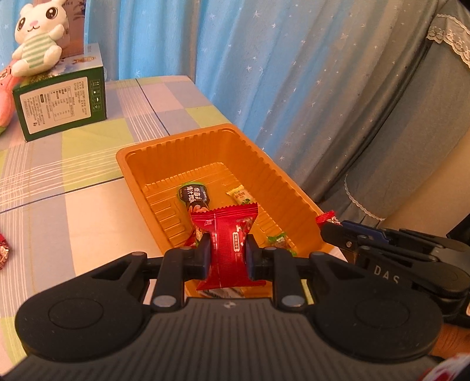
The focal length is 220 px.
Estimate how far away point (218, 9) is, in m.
0.535
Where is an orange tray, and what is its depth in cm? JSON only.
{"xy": [288, 181], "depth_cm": 31.9}
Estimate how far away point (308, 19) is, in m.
0.605
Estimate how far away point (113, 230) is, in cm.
26.6
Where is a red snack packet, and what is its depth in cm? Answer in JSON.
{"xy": [228, 243], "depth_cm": 14.1}
